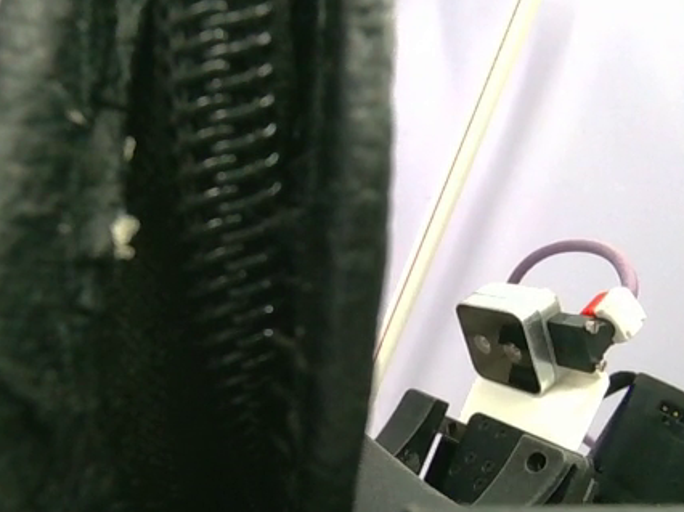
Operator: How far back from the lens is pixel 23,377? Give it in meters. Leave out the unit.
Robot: 0.049
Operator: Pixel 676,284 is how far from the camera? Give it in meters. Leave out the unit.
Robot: 0.729
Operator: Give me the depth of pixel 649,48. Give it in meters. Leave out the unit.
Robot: 0.722
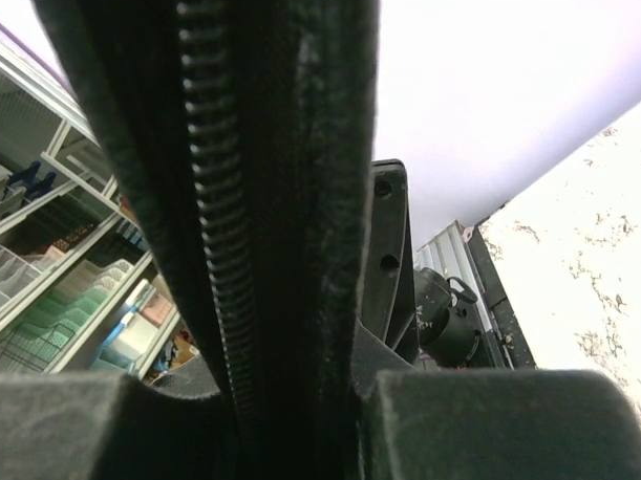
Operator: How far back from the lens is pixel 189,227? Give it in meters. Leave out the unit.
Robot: 0.057
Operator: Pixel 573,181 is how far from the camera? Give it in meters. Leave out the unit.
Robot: 0.569
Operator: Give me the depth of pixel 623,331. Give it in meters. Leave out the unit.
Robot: 0.378
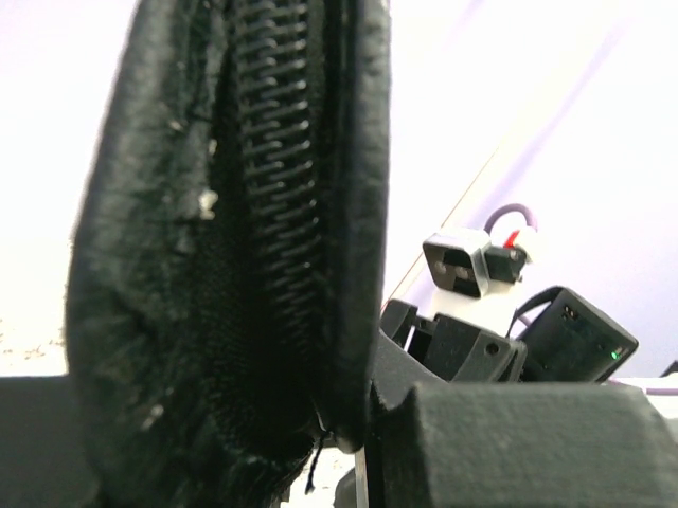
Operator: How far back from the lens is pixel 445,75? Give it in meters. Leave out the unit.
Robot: 0.743
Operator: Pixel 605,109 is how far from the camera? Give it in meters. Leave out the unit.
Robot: 0.636
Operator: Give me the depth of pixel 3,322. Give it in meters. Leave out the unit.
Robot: 0.533
